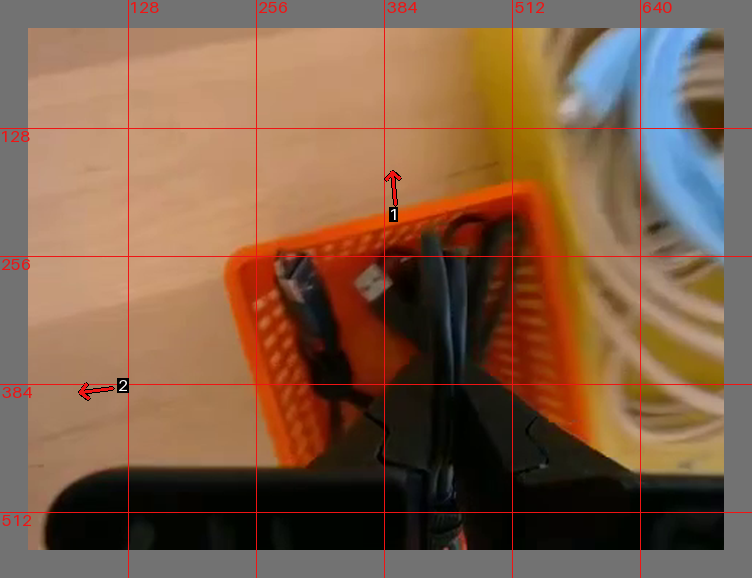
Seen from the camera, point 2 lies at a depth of twenty centimetres.
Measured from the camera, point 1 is twenty-two centimetres away.
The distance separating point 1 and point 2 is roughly seventeen centimetres.
